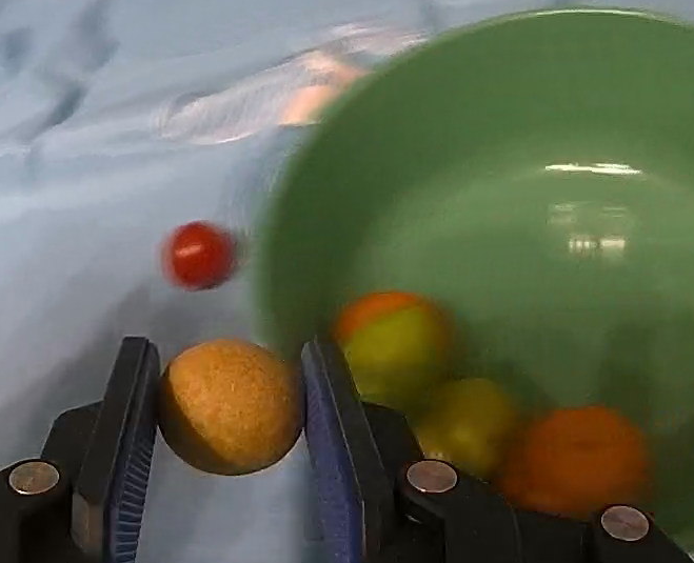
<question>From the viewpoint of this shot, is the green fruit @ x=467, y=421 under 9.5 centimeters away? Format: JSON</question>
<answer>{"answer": false}</answer>
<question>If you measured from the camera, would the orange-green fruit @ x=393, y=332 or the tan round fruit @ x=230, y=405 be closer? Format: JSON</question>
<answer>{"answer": "tan round fruit"}</answer>
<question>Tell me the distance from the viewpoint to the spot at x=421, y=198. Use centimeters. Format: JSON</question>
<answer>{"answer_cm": 27.2}</answer>
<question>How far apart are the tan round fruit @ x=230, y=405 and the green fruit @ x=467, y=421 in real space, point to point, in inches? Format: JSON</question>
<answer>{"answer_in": 4.3}</answer>
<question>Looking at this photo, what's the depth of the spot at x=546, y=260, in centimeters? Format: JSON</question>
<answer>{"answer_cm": 25.9}</answer>
